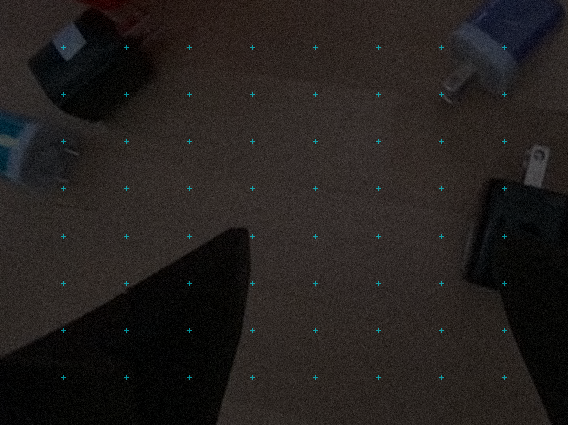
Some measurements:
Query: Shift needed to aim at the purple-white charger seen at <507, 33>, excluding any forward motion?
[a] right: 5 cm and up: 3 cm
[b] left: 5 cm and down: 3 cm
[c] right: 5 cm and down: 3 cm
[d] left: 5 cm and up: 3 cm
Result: [a]
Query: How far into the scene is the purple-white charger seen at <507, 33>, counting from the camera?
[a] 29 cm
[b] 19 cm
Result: [b]
